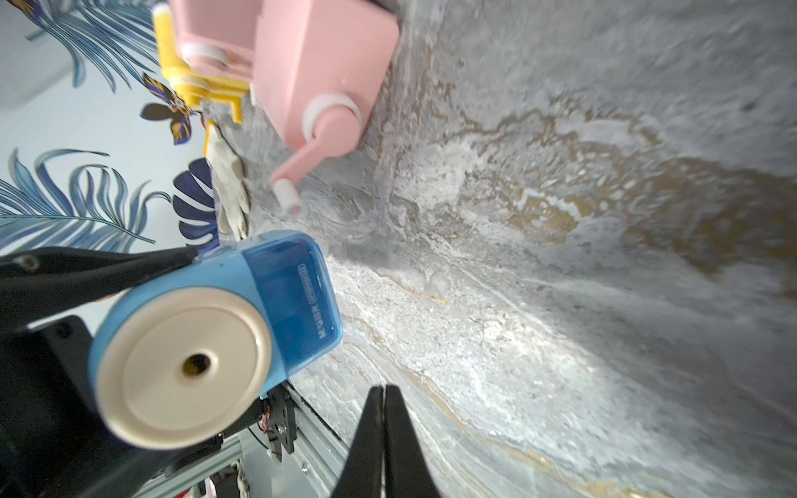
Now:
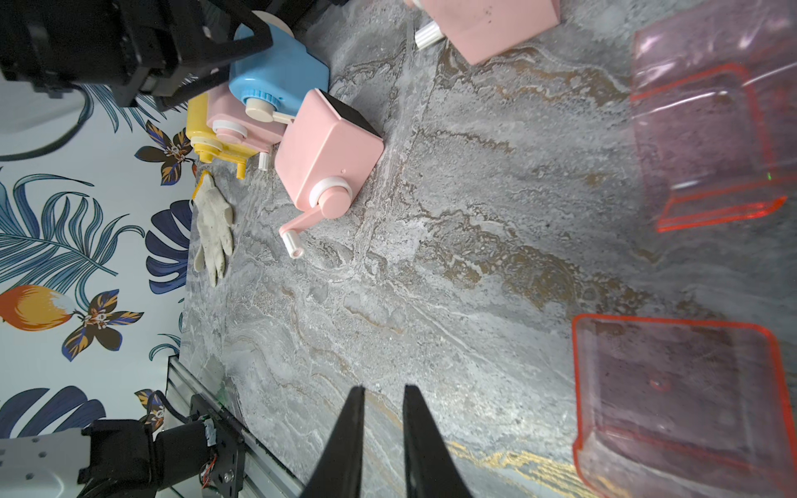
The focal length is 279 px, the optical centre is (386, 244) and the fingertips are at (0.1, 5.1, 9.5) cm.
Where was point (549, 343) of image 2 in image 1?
[730, 338]
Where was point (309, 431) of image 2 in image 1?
[349, 400]
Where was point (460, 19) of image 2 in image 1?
out of view
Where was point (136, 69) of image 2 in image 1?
out of view
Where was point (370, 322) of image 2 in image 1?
[402, 288]
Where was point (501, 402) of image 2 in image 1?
[614, 416]
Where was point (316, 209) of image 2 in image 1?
[313, 144]
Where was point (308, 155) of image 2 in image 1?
[285, 62]
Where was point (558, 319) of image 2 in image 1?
[757, 297]
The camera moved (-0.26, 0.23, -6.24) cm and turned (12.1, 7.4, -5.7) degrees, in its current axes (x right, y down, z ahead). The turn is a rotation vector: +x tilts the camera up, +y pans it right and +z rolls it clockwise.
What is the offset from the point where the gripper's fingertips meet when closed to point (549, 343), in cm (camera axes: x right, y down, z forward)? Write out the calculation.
Same point in image 1: (730, 338)
Lens distortion: small
Without the rotation = (730, 338) rotated by (-12.1, -7.4, 5.7) degrees = (667, 423)
Parallax in x = 667 - 549 = 118 px
Pixels from centre = 667 - 386 = 281 px
Depth = (focal length * move right - pixels from centre * move ahead) / parallax = (279 * (-0.26) - 281 * (-6.24)) / 118 = (-72.54 - (-1753.44)) / 118 = 1680.9 / 118 = 14.2 cm
Right of the camera ≈ 8.3 cm
Down from the camera ≈ 4.7 cm
From the fingertips = (right, down, depth) - fingertips = (8.3, 4.7, 14.2) - (0.1, 5.1, 9.5) = (8.2, -0.4, 4.7) cm
Would the fingertips close on that exact spot? no
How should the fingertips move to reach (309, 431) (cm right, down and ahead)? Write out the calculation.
Same point in image 1: (349, 400)
Lens distortion: small
Without the rotation = (349, 400) rotated by (-12.1, -7.4, 5.7) degrees = (280, 489)
Parallax in y = 489 - 431 = 58 px
Pixels from centre = 489 - 244 = 245 px
Depth = (focal length * move down - pixels from centre * move ahead) / parallax = (279 * 0.23 - 245 * (-6.24)) / 58 = (64.17 - (-1528.8)) / 58 = 1592.97 / 58 = 27.5 cm
Right of the camera ≈ -7.5 cm
Down from the camera ≈ 17.3 cm
From the fingertips = (right, down, depth) - fingertips = (-7.5, 17.3, 27.5) - (0.1, 5.1, 9.5) = (-7.6, 12.2, 18.0) cm
Would the fingertips close on that exact spot? no
